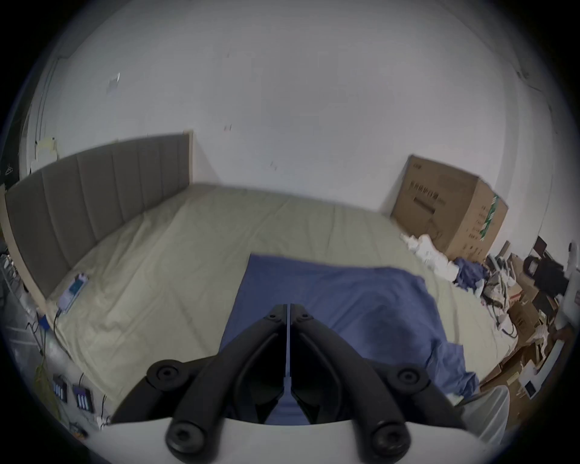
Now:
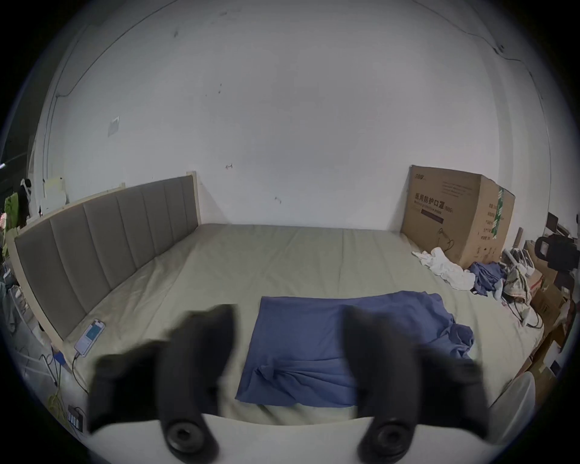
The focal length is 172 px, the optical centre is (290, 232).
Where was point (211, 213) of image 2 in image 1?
[204, 173]
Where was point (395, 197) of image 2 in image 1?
[390, 181]
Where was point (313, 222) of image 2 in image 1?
[305, 192]
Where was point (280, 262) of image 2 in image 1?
[271, 224]
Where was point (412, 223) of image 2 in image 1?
[403, 209]
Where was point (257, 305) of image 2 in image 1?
[245, 260]
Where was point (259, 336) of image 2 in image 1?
[246, 291]
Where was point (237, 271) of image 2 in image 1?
[227, 228]
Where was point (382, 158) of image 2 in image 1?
[383, 141]
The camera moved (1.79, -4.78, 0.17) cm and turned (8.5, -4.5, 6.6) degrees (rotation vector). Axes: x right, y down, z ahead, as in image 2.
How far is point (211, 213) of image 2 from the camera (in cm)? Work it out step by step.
Same point in image 1: (204, 173)
Lens distortion: too large to triangulate
Depth ~ 116.6 cm
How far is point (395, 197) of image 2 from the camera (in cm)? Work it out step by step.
Same point in image 1: (390, 181)
Lens distortion: too large to triangulate
Depth ~ 105.8 cm
